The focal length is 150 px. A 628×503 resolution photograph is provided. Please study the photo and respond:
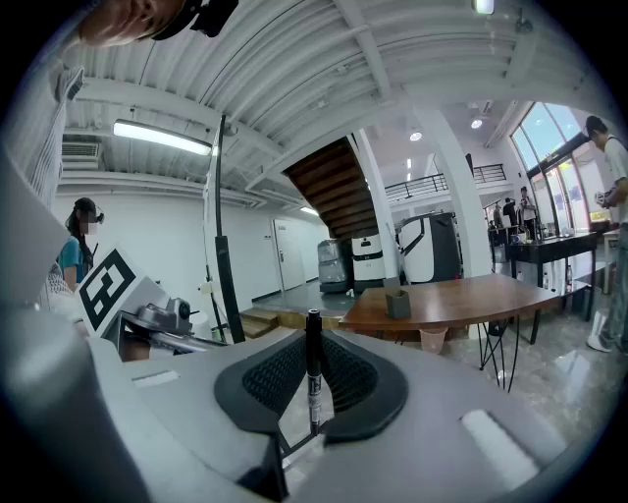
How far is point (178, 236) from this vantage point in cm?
200.0

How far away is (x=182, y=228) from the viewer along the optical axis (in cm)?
206.6

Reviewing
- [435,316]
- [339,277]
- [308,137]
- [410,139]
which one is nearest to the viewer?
[435,316]

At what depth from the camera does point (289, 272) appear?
13.038ft

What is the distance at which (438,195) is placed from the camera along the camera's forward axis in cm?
460.2

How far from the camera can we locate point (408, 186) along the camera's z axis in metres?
5.482

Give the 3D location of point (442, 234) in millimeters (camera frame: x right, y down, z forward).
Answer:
(1436, -228, 1353)

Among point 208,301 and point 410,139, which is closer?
point 208,301

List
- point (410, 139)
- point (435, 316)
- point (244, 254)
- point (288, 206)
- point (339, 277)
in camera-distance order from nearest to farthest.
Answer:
point (435, 316)
point (339, 277)
point (244, 254)
point (288, 206)
point (410, 139)

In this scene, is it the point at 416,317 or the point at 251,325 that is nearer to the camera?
the point at 416,317

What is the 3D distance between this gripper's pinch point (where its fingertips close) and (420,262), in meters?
1.882

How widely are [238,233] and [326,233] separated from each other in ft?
11.414

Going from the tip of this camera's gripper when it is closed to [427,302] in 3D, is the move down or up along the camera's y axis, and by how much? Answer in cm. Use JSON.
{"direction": "down", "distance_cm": 17.3}

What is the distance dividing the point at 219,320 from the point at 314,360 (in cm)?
160.0

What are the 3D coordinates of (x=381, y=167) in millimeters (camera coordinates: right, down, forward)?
(3011, -3899, 5751)

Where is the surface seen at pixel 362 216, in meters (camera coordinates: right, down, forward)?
(1.050, -0.820, 3.062)

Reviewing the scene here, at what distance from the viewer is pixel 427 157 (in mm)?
4974

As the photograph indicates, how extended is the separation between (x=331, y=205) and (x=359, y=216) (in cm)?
67.9

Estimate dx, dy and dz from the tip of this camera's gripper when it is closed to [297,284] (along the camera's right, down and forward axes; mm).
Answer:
(-451, 796, 4043)

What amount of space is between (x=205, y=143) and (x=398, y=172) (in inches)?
292.25

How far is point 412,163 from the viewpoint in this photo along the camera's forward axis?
17.791ft

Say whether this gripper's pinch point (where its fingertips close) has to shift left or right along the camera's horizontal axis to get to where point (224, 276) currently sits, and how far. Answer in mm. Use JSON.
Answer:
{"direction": "left", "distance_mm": 259}

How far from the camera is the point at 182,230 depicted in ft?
6.764

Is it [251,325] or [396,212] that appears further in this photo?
[396,212]

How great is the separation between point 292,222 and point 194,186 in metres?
2.747

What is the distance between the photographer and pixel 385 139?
4.460m

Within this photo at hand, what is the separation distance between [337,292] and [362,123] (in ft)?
8.700
